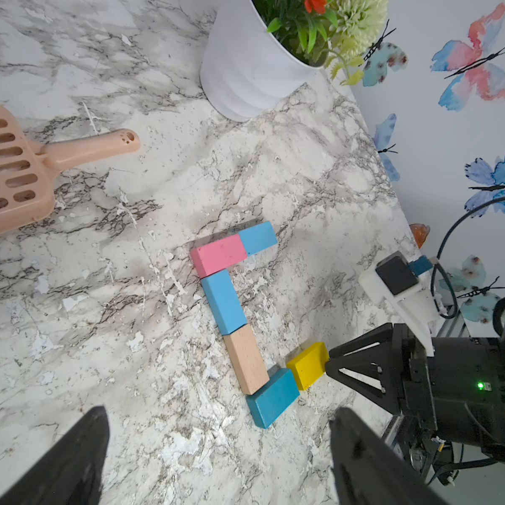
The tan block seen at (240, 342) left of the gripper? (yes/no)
No
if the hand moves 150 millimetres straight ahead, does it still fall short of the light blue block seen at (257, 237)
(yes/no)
Yes
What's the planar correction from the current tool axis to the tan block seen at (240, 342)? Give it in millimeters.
23 to the right / 115 down
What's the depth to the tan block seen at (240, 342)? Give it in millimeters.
288
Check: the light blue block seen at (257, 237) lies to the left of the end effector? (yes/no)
No
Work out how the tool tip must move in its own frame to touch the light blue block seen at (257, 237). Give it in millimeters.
48 to the right / 45 down / 249 forward
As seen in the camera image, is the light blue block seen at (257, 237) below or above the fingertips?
Above
